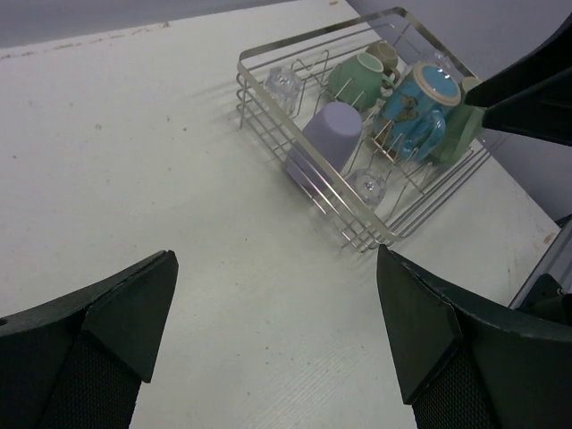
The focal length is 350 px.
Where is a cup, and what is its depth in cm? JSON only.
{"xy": [356, 79], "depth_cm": 56.0}
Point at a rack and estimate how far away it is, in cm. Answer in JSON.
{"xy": [420, 187], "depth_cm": 59.5}
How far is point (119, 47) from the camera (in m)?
0.514
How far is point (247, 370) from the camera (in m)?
0.376
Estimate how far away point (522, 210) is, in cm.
67.0
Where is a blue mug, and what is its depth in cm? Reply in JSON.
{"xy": [417, 106], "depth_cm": 50.6}
